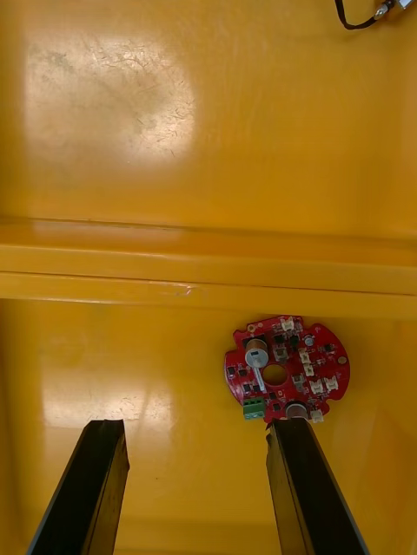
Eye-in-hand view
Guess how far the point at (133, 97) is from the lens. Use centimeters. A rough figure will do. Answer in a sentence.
The depth of the point at (133, 97) is 22 centimeters.
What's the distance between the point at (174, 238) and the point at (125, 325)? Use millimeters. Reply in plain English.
Straight-line distance, the point at (174, 238) to the point at (125, 325): 87 millimeters.
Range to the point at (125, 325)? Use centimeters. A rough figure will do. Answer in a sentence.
Looking through the camera, the point at (125, 325) is about 26 centimeters away.
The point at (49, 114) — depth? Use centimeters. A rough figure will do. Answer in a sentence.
The point at (49, 114) lies at roughly 22 centimeters from the camera.
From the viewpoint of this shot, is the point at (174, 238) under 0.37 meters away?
yes
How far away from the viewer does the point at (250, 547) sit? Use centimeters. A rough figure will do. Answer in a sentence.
In this image, the depth of the point at (250, 547) is roughly 31 centimeters.
